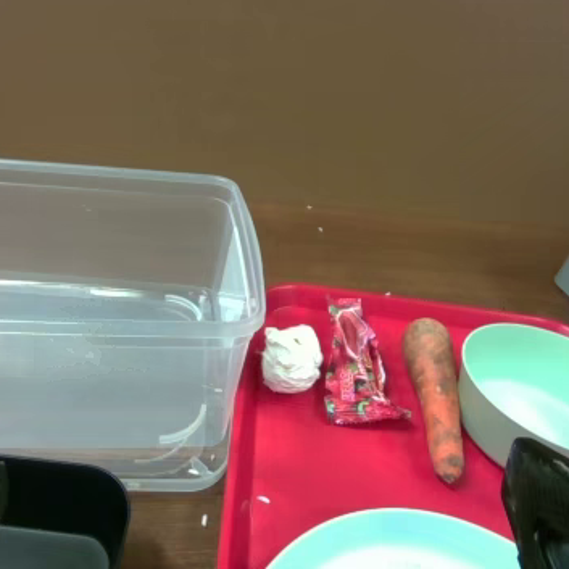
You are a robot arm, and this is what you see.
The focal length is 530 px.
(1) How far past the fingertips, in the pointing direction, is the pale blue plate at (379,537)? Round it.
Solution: 10 cm.
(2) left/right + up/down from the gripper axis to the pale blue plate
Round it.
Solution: Right 6 cm, down 15 cm.
